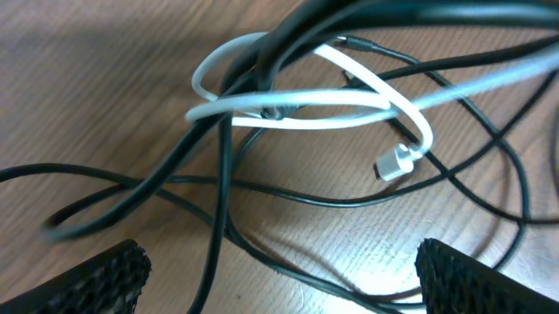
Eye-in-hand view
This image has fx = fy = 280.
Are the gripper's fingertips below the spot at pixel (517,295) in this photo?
no

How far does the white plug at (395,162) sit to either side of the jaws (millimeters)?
77mm to the right

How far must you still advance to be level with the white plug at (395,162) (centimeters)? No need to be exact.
10cm

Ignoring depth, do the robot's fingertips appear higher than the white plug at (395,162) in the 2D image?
no

